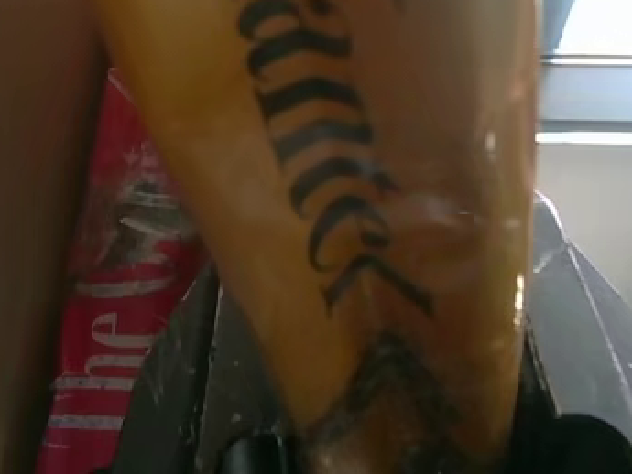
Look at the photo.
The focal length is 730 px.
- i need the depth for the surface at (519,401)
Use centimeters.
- 6.5 cm
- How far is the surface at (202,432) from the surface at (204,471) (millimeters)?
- 3 mm
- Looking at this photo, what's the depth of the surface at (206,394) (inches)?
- 2.7 in
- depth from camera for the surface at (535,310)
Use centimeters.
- 6.9 cm
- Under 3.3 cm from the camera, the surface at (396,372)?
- no
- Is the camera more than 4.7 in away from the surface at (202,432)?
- no
